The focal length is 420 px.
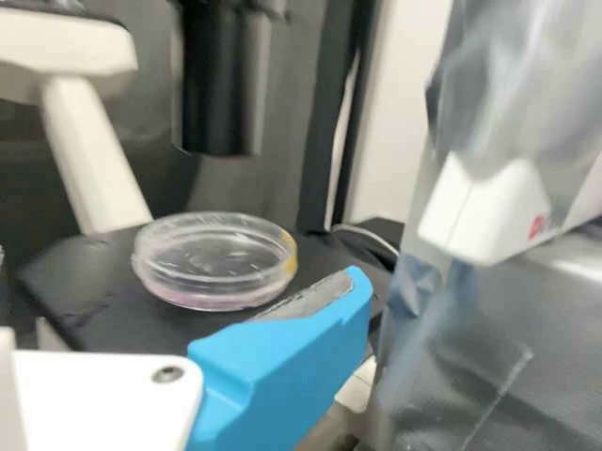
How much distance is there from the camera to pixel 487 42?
0.102 m

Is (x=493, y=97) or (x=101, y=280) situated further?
(x=101, y=280)

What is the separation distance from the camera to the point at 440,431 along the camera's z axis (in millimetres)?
132

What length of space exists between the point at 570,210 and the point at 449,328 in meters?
0.048

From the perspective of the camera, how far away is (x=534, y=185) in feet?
0.326

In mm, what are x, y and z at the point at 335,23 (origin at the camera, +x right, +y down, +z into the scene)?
(70, -410, 868)

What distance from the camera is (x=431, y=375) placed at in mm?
133

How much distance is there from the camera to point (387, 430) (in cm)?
15.3

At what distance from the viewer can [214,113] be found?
19.7cm

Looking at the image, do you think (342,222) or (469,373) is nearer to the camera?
(469,373)

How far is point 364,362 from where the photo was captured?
213 mm

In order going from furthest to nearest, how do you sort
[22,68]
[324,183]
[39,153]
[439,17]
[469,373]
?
[324,183] → [439,17] → [39,153] → [22,68] → [469,373]

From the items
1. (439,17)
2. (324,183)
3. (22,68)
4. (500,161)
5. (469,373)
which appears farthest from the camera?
(324,183)

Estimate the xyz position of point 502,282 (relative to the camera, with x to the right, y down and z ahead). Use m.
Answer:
(0.054, 0.015, 0.114)

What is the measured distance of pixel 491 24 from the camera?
10.3cm

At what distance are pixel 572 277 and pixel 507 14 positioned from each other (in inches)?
2.53

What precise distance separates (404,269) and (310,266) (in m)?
0.130

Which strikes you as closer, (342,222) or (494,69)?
(494,69)

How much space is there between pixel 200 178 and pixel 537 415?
0.739 meters

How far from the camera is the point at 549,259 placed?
107 mm

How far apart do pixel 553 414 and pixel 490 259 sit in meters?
0.047

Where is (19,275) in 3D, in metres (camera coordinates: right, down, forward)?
(-0.152, 0.027, 0.230)
